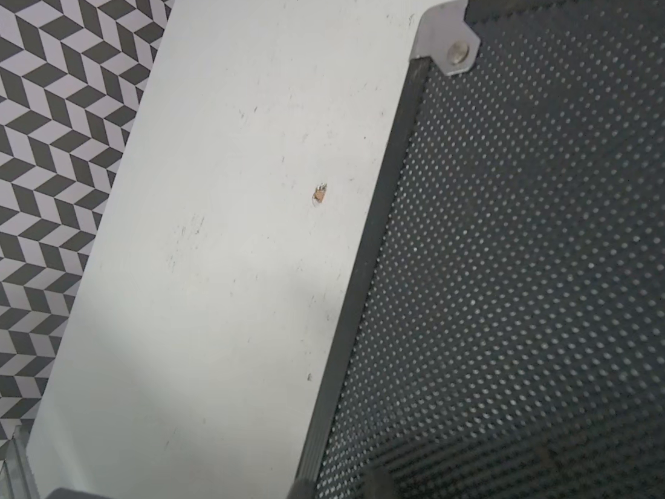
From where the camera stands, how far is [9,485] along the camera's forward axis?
43.4 cm

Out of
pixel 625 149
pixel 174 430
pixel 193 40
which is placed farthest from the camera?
pixel 193 40

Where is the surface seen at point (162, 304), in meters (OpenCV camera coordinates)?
(-0.122, 0.037, 0.279)

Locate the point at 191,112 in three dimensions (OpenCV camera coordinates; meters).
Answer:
(-0.120, -0.107, 0.333)

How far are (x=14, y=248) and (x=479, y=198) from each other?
1.739 ft

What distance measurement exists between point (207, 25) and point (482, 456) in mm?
377

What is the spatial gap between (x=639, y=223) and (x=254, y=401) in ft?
0.530

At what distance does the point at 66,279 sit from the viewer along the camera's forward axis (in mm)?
488

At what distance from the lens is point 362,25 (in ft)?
0.695

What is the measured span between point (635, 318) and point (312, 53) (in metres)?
0.201

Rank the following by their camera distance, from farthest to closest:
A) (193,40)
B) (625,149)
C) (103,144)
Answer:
1. (103,144)
2. (193,40)
3. (625,149)

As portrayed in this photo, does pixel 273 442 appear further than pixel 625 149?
Yes

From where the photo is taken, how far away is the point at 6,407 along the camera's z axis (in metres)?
0.478

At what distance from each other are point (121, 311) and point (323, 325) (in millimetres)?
227

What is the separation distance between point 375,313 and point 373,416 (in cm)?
2.6

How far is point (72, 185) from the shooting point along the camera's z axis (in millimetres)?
468

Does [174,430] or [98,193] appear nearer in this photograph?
[174,430]

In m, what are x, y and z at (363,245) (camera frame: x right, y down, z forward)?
(0.009, -0.001, 0.127)

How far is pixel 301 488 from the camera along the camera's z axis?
3.34 inches

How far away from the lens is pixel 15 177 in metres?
0.427

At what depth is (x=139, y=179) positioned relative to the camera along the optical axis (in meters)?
0.363

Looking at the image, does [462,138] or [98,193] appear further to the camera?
[98,193]

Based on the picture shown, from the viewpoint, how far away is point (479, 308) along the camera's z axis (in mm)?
101
